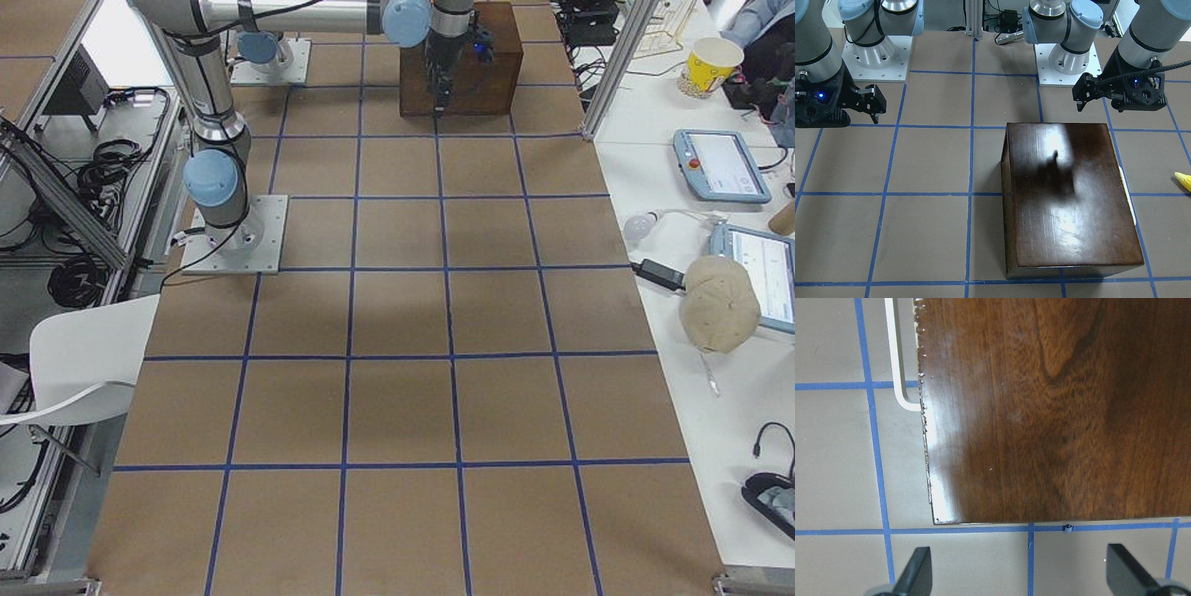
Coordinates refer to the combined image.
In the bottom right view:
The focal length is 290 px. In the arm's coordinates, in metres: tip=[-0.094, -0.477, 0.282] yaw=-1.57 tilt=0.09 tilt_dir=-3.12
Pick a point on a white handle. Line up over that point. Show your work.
White handle: at (896, 360)
Spot straight below the gripper: (1010, 499)
Gap right in the image ≈ -0.109 m
Gap up in the image ≈ 0.121 m
Image right, in the arm's axes = (cos(yaw), sin(yaw)) = (cos(-1.57), sin(-1.57)) = (0.001, -1.000)
Image up, in the arm's axes = (-sin(yaw), cos(yaw)) = (1.000, 0.001)
Move = gap right · image right + gap up · image up = -0.109 · (0.001, -1.000) + 0.121 · (1.000, 0.001) = (0.121, 0.109) m
Target = tip + move = (-0.094, -0.477) + (0.121, 0.109) = (0.027, -0.368) m
Length of the move = √(0.121² + 0.109²) = 0.163 m
Lined up to begin with (within 0.02 m)? 0.163 ≥ 0.02, so no
